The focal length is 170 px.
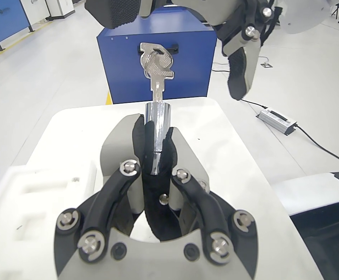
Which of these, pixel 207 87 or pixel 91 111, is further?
pixel 207 87

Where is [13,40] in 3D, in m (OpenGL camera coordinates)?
(-3.608, 2.309, -3.392)

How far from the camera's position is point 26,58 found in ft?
8.336

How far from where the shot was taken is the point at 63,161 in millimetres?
438

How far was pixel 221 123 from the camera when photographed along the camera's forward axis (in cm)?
54.8

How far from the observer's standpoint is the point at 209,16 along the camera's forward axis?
0.483ft

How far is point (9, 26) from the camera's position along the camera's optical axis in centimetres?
310.7

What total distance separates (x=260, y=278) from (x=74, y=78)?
2431 millimetres

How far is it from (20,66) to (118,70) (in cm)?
286.5

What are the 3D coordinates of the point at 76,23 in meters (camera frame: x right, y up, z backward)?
(-2.536, 3.190, -4.229)

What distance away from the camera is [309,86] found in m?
1.914

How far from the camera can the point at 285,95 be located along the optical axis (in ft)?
5.780

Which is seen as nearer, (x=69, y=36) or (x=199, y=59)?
(x=199, y=59)

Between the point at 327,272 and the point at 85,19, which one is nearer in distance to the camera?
the point at 327,272

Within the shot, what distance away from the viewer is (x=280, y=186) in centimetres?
72.2

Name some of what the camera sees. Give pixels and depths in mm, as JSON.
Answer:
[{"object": "flat silver key", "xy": [156, 67], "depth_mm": 139}]

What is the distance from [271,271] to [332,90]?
2.369 meters

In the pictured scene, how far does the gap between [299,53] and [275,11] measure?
10.801 ft
